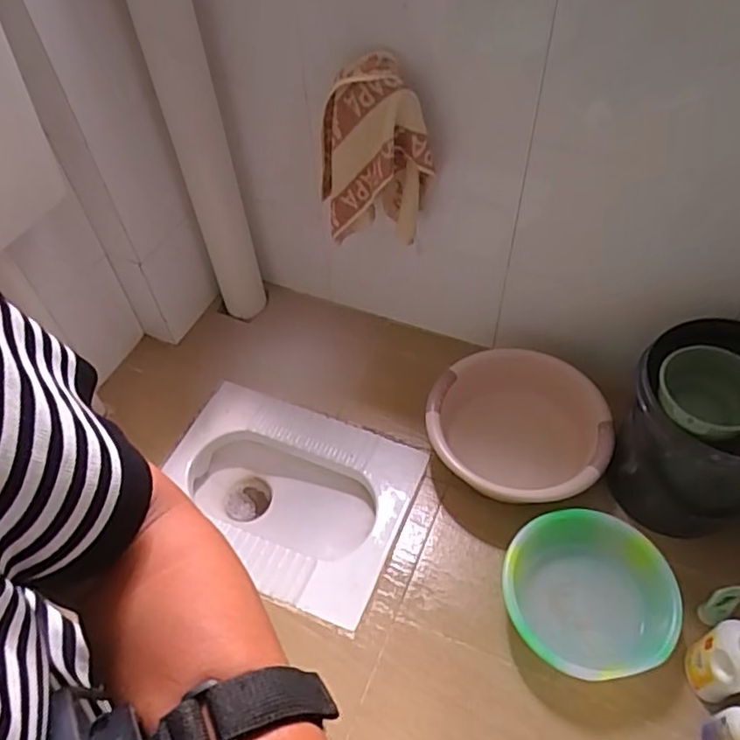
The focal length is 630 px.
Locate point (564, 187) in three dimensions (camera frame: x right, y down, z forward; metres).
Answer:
(0.384, -0.360, 1.246)

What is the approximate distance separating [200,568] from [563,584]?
40.69 inches

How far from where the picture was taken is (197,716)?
0.223 metres

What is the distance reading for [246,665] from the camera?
23.9 centimetres

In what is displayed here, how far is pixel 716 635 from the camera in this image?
100.9 cm

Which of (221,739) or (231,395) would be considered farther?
(231,395)

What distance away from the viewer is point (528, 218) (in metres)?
1.306

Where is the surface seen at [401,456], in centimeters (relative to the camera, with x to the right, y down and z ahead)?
(7.0, 19.0, 139.5)

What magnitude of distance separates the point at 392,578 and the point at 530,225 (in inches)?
30.40

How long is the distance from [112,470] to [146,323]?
1336 millimetres

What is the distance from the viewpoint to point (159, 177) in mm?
1262

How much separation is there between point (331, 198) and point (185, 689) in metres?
1.057

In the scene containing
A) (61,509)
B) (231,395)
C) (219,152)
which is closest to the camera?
(61,509)

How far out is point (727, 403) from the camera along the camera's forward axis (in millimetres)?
1017

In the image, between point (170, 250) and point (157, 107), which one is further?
point (170, 250)

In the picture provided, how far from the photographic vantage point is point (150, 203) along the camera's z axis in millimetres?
1279

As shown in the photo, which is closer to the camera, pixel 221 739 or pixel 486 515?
pixel 221 739

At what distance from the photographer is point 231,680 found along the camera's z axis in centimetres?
23.2

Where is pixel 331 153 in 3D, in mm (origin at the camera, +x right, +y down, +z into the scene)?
(-67, -379, 1106)

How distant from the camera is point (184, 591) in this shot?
0.831 feet

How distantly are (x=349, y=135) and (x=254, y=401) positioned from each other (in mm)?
681

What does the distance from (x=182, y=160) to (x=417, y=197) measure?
0.490 m

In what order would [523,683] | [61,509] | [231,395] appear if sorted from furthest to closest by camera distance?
1. [231,395]
2. [523,683]
3. [61,509]
